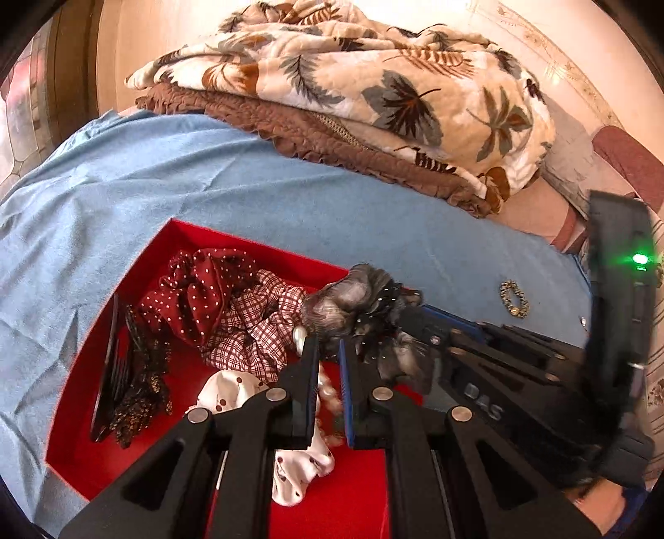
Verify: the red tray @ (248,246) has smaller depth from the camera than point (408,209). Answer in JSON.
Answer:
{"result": true}
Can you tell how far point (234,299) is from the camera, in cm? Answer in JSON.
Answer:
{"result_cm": 16.7}
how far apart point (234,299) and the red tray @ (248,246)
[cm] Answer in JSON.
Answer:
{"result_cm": 5.3}
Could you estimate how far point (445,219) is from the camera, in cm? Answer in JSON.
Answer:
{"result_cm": 38.7}
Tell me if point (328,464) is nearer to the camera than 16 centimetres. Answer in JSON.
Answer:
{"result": true}
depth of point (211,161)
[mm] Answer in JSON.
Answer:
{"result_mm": 318}
